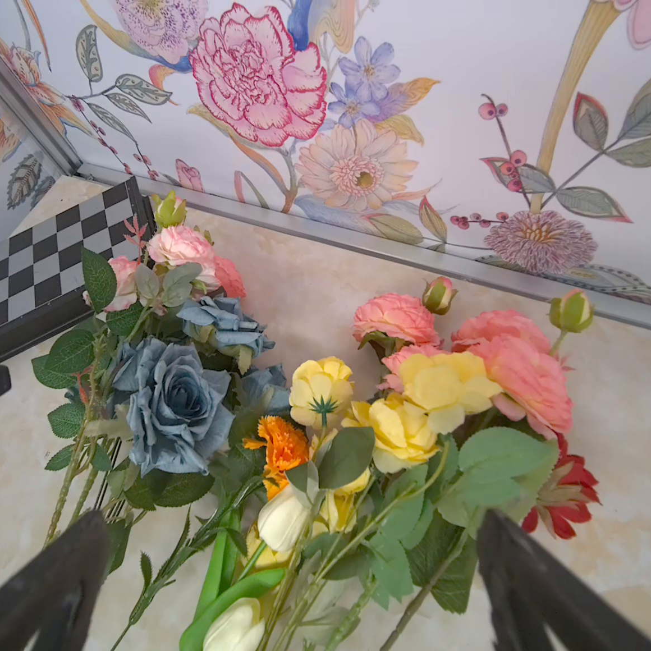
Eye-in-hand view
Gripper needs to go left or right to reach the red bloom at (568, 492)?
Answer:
Right
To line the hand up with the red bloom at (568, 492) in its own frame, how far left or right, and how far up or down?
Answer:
Right by 18.4 centimetres, down by 11.9 centimetres
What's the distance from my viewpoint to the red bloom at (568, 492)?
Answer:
25.2 centimetres
